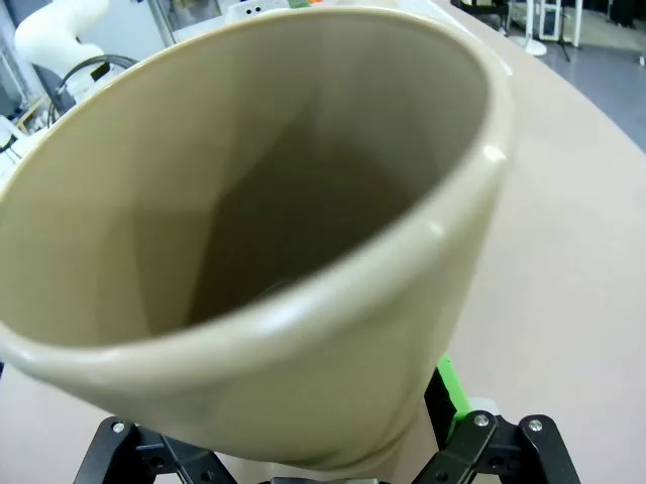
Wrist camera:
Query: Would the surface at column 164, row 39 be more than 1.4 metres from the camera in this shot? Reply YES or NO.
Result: YES
